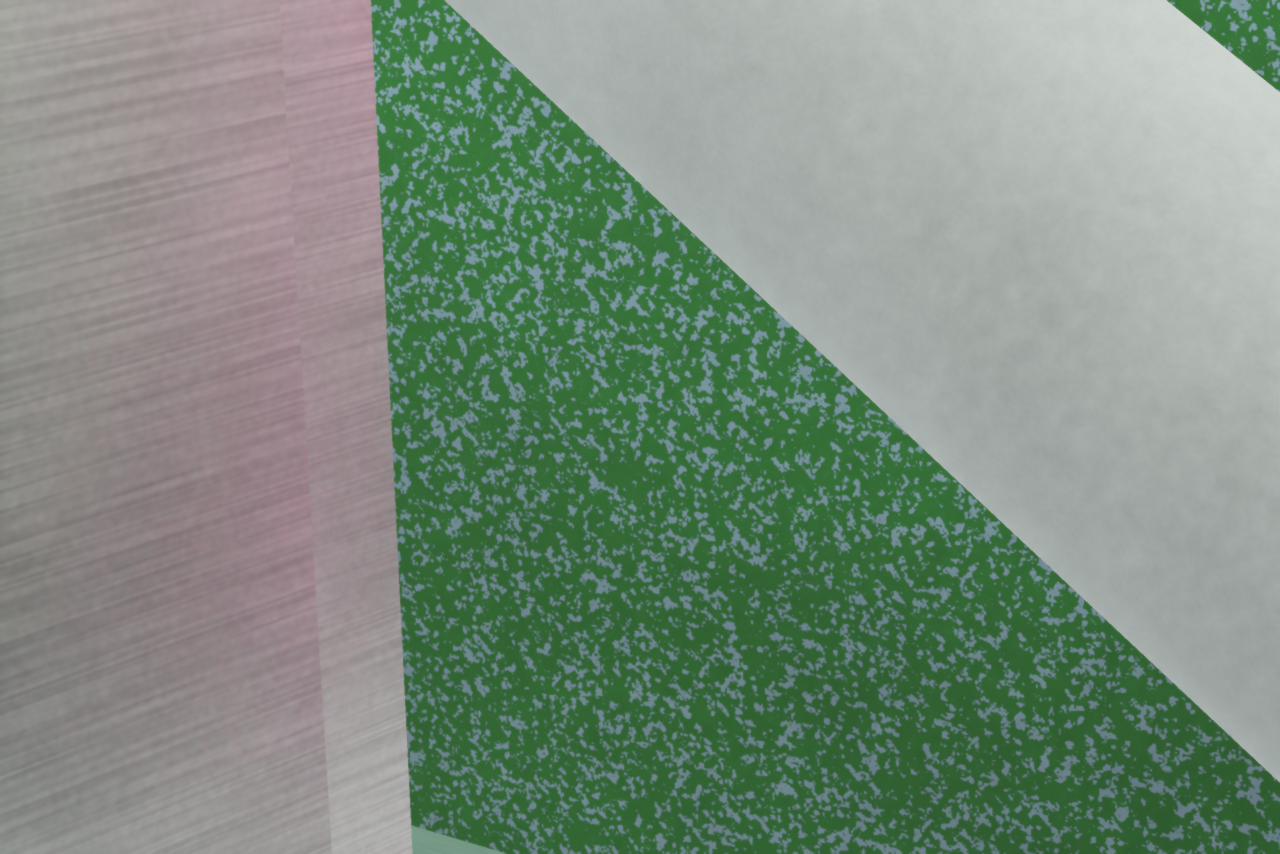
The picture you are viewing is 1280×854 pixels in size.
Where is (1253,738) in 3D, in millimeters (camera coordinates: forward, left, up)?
(317, -73, -37)

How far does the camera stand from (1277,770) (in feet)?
1.04

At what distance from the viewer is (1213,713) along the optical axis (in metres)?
0.32

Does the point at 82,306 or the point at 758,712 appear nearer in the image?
the point at 82,306

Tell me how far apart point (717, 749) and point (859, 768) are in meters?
0.04

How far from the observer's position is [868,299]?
0.33 meters

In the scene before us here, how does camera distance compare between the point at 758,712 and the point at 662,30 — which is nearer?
the point at 662,30

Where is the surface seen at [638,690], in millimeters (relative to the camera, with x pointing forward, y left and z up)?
(754, 0, -75)

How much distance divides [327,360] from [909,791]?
489mm

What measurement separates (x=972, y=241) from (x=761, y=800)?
44.5 cm

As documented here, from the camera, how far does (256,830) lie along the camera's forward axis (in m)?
0.24

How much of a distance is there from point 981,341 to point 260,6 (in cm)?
12.3

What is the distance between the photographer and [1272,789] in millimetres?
661

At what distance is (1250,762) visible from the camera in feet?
2.17

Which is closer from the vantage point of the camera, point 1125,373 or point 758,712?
point 1125,373

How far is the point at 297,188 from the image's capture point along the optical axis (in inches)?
9.56

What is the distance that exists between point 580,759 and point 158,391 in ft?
1.83

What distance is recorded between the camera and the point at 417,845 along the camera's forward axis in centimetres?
59.1

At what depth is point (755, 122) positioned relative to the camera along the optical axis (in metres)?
0.33

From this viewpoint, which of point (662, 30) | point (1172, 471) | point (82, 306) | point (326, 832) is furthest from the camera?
point (662, 30)

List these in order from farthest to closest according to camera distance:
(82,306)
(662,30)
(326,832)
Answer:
(662,30)
(326,832)
(82,306)

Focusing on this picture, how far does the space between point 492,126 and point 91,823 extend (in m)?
0.50

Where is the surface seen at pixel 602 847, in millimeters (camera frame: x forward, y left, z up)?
(780, 11, -123)
